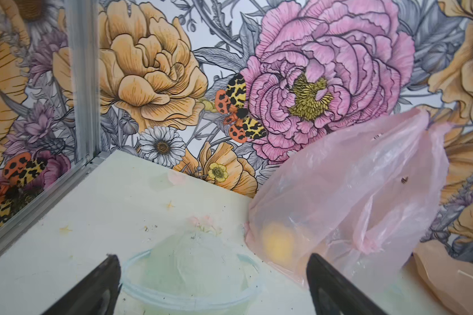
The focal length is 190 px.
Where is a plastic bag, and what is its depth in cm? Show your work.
Pixel: (348, 202)
Endpoints: (295, 280), (412, 109)
Apparent size = sqrt((412 - 295)^2 + (280 - 109)^2) = 207 px
Real size ≈ 36.6 cm
Distance = focal length * real size / apparent size = 190 * 36.6 / 207 = 33.6 cm
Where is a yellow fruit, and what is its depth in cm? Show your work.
Pixel: (276, 235)
Endpoints: (275, 262), (279, 223)
Apparent size = sqrt((279 - 275)^2 + (262 - 223)^2) = 39 px
Real size ≈ 8.2 cm
Distance = focal length * real size / apparent size = 190 * 8.2 / 39 = 39.9 cm
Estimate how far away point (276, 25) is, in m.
0.364
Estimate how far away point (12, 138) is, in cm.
32.5
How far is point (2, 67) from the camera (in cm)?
27.8
